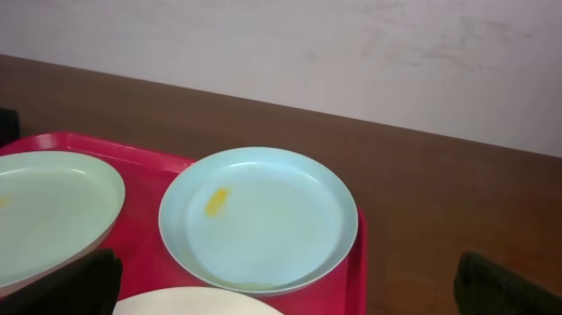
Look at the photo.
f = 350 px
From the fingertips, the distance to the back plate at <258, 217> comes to 10.3 inches.
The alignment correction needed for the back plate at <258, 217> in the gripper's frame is 1.1 inches left and 5.8 inches down.
